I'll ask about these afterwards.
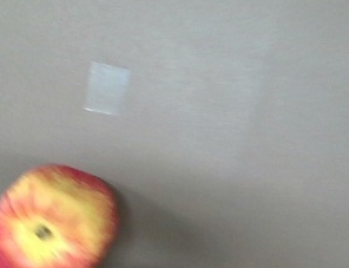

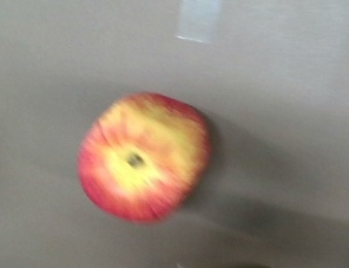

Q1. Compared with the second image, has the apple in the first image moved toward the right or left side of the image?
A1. left

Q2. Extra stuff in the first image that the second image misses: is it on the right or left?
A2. right

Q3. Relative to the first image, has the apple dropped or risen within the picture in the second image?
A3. risen

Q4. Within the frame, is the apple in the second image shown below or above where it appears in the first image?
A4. above

